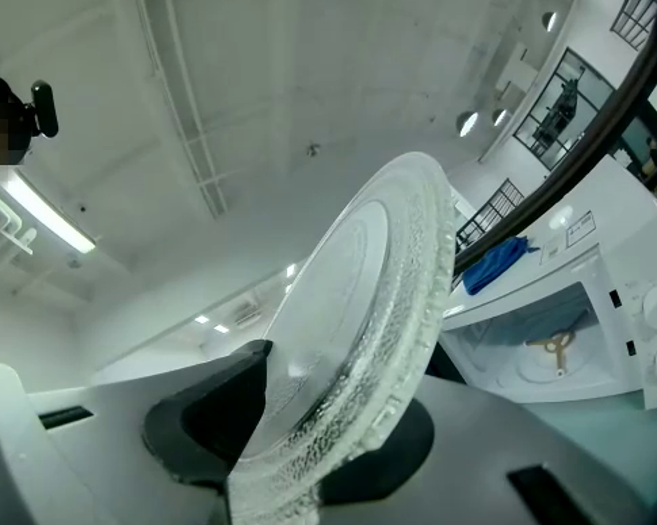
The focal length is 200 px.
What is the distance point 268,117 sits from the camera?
2167 millimetres

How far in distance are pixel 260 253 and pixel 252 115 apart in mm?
1889

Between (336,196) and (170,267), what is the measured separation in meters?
2.89

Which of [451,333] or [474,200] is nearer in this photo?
[451,333]

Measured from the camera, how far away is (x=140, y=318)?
83.76 inches

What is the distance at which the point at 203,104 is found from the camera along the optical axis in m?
1.54

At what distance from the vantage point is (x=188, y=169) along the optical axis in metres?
1.97

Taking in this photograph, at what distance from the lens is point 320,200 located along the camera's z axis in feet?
10.78

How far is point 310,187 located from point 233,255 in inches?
66.33

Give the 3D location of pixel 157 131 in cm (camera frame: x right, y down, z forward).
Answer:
(-168.1, -134.1, 139.1)

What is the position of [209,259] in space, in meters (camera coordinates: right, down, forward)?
(-1.749, -0.039, 2.686)

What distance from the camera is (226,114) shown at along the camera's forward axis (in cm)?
179.3

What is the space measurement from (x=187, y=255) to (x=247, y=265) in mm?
951

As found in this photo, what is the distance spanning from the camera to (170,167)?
176.5 cm

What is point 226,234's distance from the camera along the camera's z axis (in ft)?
9.34

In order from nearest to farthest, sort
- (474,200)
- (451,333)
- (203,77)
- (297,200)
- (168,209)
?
(451,333) → (203,77) → (168,209) → (297,200) → (474,200)

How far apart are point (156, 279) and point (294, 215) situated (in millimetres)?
2362

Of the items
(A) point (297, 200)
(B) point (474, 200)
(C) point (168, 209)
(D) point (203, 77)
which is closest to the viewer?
(D) point (203, 77)

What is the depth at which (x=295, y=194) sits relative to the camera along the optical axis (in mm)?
3225

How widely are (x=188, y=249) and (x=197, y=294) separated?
2.342 feet

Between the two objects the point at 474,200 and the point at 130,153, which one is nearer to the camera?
the point at 130,153

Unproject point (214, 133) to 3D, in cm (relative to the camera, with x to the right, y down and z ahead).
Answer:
(-127.3, -151.5, 187.3)

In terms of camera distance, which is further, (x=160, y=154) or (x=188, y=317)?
(x=188, y=317)
